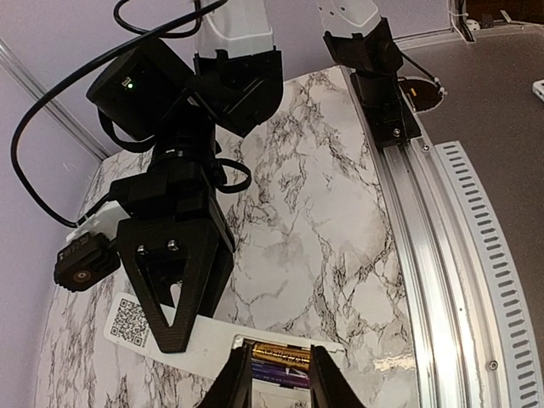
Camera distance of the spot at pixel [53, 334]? 0.440 meters.
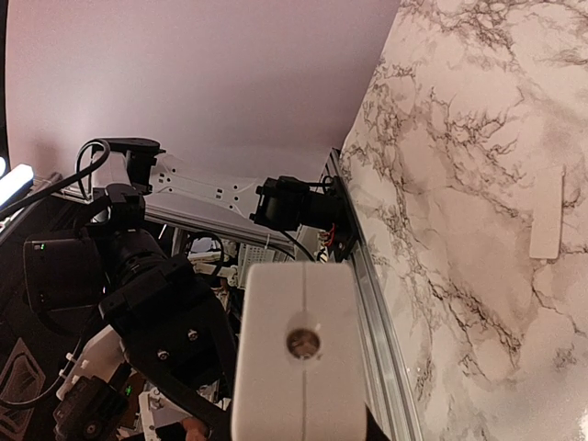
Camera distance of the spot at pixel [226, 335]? 0.166 meters.
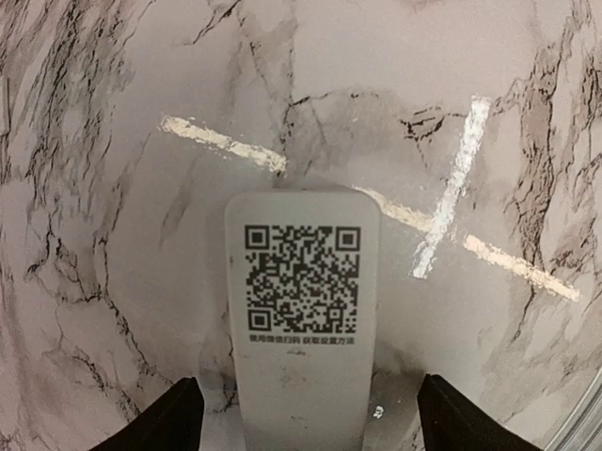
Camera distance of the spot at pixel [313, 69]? 0.082 meters.
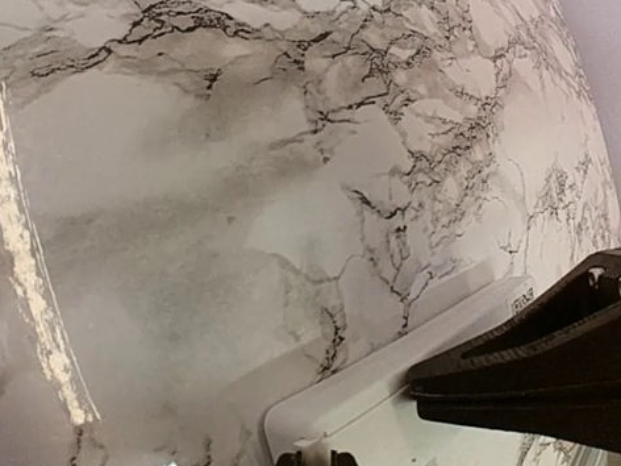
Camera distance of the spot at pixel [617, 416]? 0.077 meters.
